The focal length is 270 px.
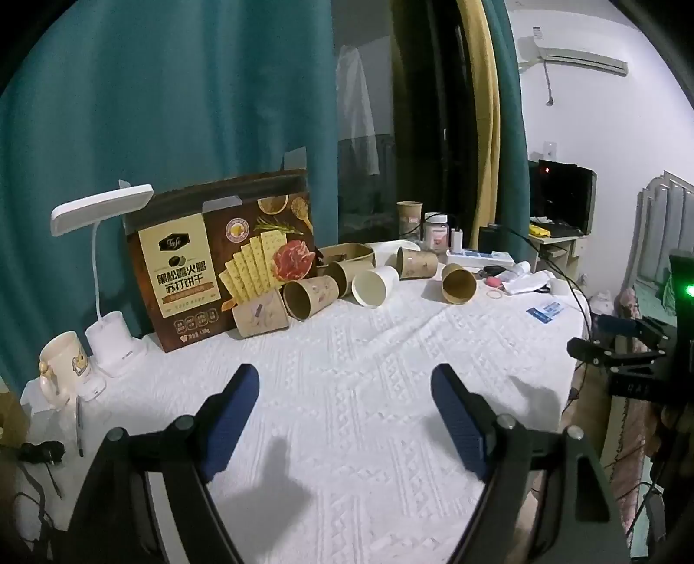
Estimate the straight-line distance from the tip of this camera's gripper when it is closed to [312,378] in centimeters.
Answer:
23.0

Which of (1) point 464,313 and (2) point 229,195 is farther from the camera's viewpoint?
(1) point 464,313

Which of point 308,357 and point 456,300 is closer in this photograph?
point 308,357

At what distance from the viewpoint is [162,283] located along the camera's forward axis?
355mm

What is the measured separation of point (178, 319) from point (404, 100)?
135.9cm

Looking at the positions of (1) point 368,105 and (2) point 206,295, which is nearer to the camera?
(2) point 206,295

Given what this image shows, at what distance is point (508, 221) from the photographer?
991 millimetres

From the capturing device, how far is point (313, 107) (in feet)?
1.501

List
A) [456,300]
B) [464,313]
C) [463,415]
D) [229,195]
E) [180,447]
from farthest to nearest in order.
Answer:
[456,300]
[464,313]
[229,195]
[463,415]
[180,447]

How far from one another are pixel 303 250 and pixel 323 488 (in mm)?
401

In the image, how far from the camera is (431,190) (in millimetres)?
1160

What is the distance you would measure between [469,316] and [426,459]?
29.8 centimetres

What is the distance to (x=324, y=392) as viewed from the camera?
31.9cm

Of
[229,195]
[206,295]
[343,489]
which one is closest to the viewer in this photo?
[343,489]

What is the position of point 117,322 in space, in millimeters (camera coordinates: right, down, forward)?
(-410, 49, 352)

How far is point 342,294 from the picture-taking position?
53.1 centimetres

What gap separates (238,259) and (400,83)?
50.42 inches

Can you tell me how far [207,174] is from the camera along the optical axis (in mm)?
440

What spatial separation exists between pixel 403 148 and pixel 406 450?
1.333m

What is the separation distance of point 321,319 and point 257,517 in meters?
0.347

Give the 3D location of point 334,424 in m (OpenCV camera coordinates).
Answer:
(-0.011, 0.144, 0.274)

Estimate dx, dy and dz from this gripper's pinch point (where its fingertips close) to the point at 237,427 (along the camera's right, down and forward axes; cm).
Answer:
(-3.8, 1.2, -4.9)

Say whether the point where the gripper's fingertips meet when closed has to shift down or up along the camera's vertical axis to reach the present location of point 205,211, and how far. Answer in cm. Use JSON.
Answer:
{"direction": "up", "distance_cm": 16.6}

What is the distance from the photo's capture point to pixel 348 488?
0.660 feet

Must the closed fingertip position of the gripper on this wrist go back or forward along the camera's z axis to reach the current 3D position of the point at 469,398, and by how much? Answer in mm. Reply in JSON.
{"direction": "back", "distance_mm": 46}

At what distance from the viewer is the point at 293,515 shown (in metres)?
0.175

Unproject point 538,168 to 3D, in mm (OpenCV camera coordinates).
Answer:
(1335, -876, 1310)
